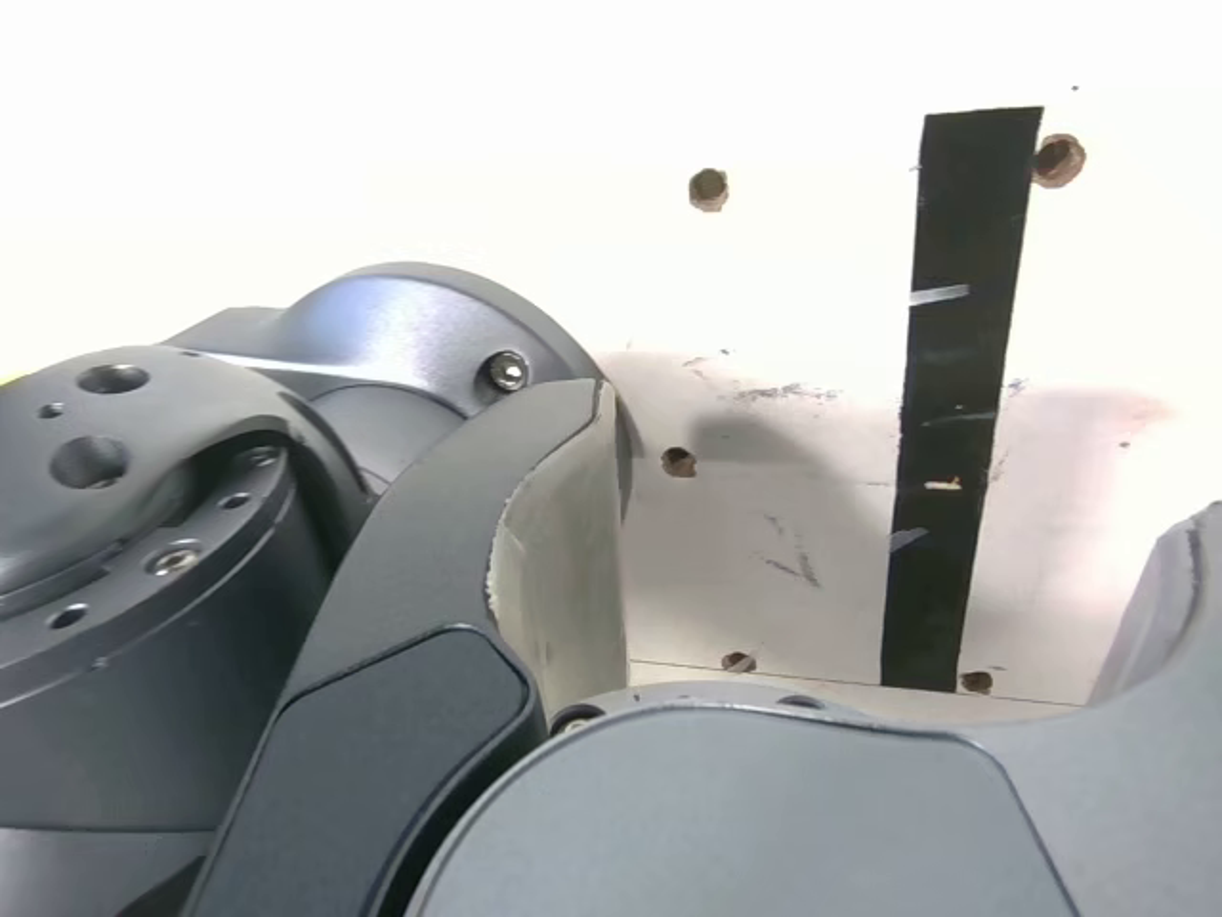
- How broad is the black strip in mm?
- 20 mm.
